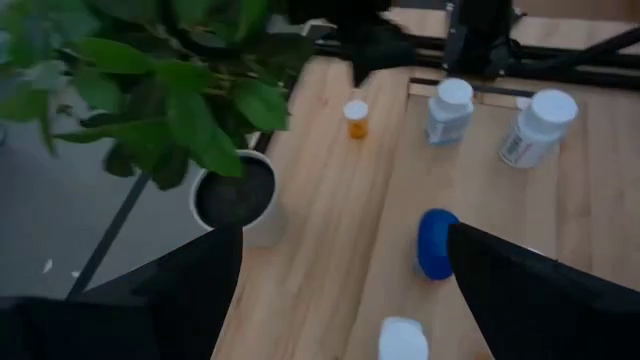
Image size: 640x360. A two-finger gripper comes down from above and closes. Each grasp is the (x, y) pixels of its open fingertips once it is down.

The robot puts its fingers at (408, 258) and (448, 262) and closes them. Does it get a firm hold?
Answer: Yes

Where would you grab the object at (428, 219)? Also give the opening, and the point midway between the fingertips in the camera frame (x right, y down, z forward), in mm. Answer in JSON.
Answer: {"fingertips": [[404, 241], [448, 250]], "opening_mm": 42, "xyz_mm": [102, 62, 319]}

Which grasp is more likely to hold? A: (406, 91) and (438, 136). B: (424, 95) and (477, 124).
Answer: B

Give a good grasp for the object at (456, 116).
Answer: [[419, 103], [480, 117]]

